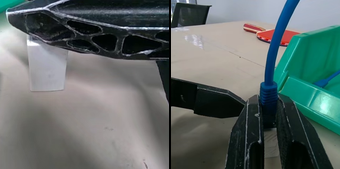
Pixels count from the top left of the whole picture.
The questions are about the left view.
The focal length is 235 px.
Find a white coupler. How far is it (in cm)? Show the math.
Position in the image: (47, 64)
Edges: (28, 63), (66, 63)
Size in pixels = 66 − 28 = 38 px
True size ≈ 1.6 cm
Depth = focal length × true size / size in pixels = 235 × 1.6 / 38 = 9.9 cm
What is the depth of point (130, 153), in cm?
9.5
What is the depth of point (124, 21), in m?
0.069
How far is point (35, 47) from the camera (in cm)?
9.3
